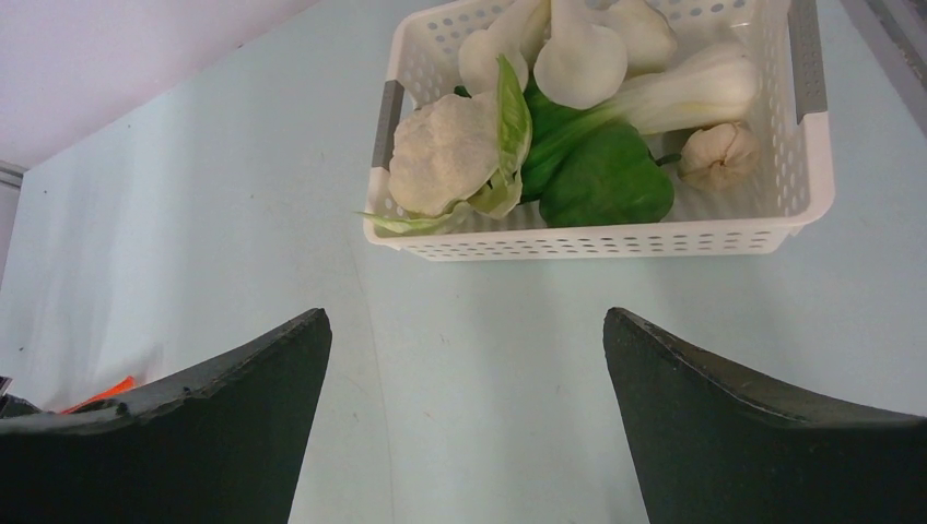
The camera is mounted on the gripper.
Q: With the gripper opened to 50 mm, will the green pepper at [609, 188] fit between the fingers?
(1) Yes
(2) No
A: 2
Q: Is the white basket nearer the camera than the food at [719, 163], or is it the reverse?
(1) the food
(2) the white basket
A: 2
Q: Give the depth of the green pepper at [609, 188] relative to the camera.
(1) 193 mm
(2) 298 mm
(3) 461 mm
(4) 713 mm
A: 2
